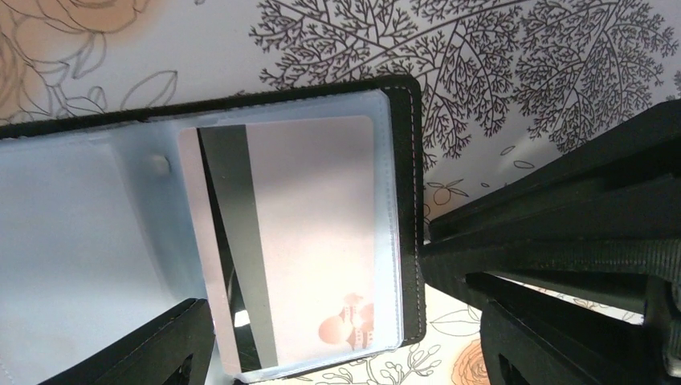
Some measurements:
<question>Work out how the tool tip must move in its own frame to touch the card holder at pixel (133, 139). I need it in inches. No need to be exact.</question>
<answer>left 2 inches / up 2 inches / forward 1 inch</answer>
